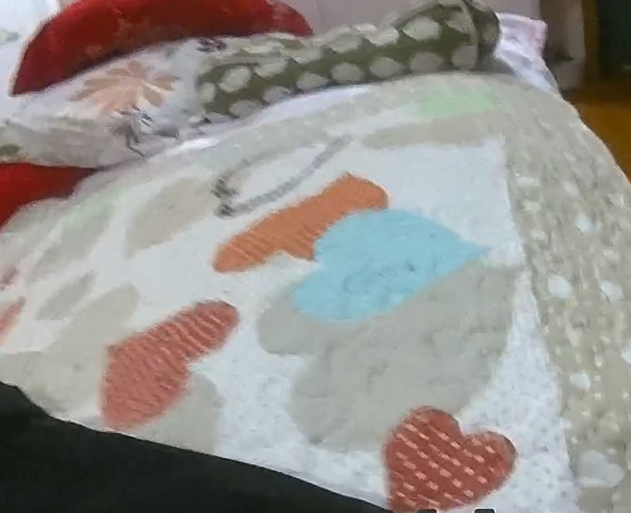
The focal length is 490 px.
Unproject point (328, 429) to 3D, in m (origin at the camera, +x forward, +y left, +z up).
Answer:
(0.176, -0.004, -0.064)

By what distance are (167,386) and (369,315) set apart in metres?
0.104

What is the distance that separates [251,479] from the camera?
0.484 feet

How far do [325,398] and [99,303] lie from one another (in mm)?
237

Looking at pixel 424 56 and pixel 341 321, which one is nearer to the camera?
pixel 341 321

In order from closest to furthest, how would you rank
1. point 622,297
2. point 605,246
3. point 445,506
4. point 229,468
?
point 445,506 → point 229,468 → point 622,297 → point 605,246

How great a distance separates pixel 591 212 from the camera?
0.252 meters

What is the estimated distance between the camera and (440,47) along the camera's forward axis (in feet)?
1.876

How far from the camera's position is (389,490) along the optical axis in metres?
0.146

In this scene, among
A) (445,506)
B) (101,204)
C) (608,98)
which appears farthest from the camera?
(608,98)

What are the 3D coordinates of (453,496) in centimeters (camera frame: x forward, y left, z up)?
(13.6, -4.2, -7.4)

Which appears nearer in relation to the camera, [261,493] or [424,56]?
[261,493]

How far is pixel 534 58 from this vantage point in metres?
0.859

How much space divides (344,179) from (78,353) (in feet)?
0.709

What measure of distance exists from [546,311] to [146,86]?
77.7 cm

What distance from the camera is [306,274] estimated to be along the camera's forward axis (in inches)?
10.42

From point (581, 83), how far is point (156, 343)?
275.0cm

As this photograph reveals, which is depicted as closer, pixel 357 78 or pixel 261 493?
pixel 261 493

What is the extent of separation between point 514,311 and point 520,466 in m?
0.075

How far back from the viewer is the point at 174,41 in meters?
0.879

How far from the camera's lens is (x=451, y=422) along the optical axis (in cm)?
16.0

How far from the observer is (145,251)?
1.301 feet

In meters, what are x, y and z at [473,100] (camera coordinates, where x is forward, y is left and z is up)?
(0.449, -0.141, 0.158)
